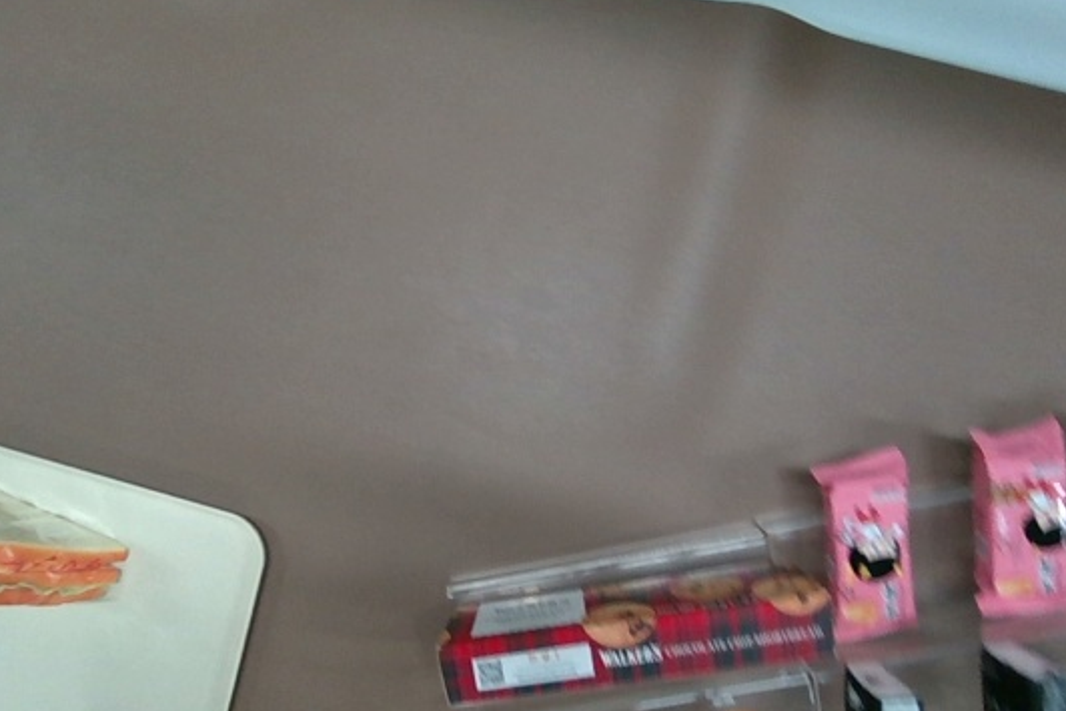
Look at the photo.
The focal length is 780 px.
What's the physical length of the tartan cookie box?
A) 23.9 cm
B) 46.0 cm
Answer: A)
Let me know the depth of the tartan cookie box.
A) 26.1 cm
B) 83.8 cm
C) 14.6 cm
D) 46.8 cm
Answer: D)
